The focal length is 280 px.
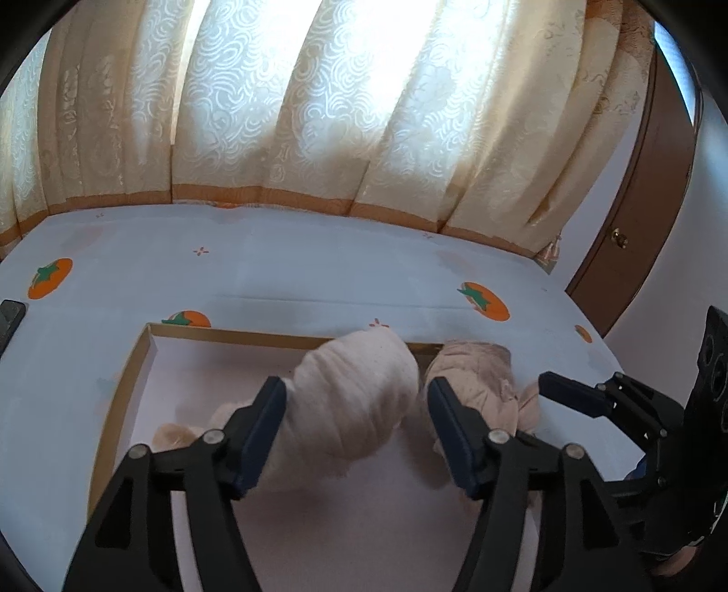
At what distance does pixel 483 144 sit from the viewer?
16.90 inches

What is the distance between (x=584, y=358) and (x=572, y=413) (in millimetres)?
165

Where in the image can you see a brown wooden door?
(645, 218)

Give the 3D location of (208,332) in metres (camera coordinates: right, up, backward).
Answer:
(-0.112, -0.016, -0.188)

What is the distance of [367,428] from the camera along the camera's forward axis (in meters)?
0.13

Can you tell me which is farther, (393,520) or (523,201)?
(523,201)

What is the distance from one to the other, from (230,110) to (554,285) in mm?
764

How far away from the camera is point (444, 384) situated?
0.343 feet

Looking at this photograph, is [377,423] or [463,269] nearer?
[377,423]

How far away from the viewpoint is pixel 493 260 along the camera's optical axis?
538 millimetres

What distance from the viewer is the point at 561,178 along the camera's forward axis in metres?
0.45

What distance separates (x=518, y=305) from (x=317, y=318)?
1.131 feet

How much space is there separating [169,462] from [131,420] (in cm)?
13.5

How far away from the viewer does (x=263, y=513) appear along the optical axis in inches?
5.24

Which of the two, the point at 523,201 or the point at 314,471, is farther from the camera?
the point at 523,201

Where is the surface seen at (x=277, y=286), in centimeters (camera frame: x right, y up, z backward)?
(-8.9, 2.8, -30.1)

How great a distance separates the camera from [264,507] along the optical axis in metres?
0.14

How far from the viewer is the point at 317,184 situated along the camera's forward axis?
1.482 feet
